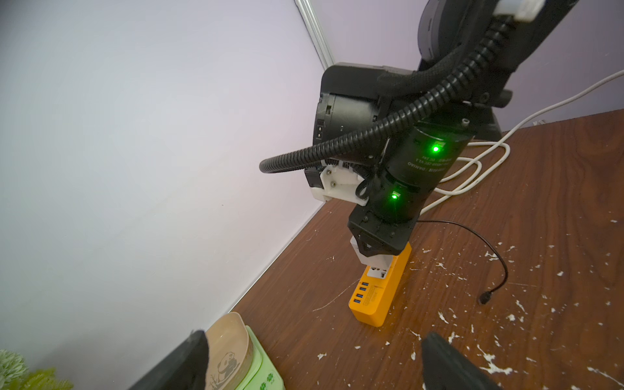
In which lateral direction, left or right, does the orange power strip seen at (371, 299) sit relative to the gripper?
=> Right
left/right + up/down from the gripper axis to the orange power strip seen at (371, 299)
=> 9.0 cm to the right, 17.5 cm down
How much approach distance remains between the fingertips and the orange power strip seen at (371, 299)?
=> Roughly 18.0 cm
